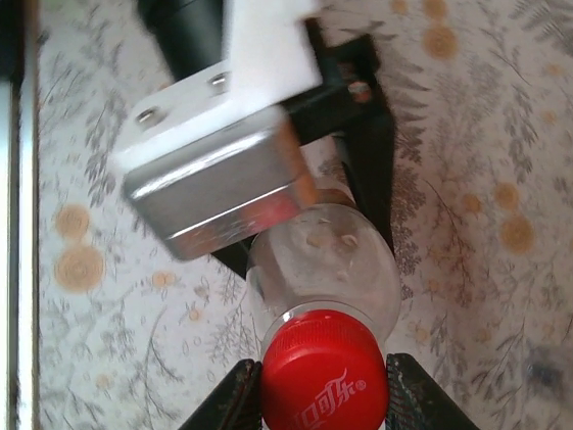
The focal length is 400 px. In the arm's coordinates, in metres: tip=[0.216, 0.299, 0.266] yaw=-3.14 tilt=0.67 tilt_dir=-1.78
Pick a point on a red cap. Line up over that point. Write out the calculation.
Red cap: at (323, 397)
Going straight down, the gripper lands at: (322, 375)
Error right in the image ≈ -0.002 m
Error up in the image ≈ -0.004 m
Image right, in the arm's axes = (cos(yaw), sin(yaw)) = (cos(-3.14), sin(-3.14)) = (-1.000, -0.002)
Image up, in the arm's axes = (-sin(yaw), cos(yaw)) = (0.002, -1.000)
Move = error right × image right + error up × image up = -0.002 × (-1.000, -0.002) + (-0.004) × (0.002, -1.000) = (0.002, 0.004) m
Goal = tip + move = (0.216, 0.299) + (0.002, 0.004) = (0.218, 0.303) m
Distance to move = √(0.002² + 0.004²) = 0.004 m
Lined up to begin with (within 0.02 m)? 0.004 < 0.02, so yes
